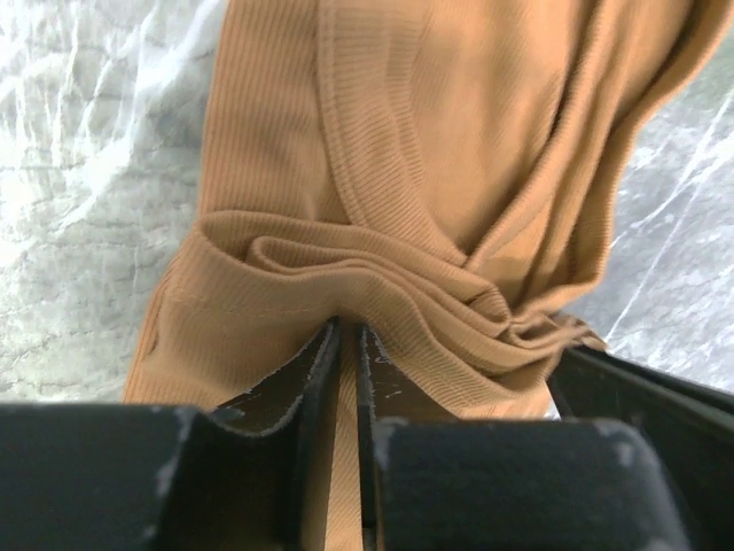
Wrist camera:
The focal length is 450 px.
1. Quick one: depth of point (246, 266)? No need to be exact.
12 cm
2. How far from point (130, 502) is point (250, 16)? No need to be exact.
11 cm
3. Say whether point (221, 227) sits closer to the lens than point (130, 502) does. (yes/no)
No
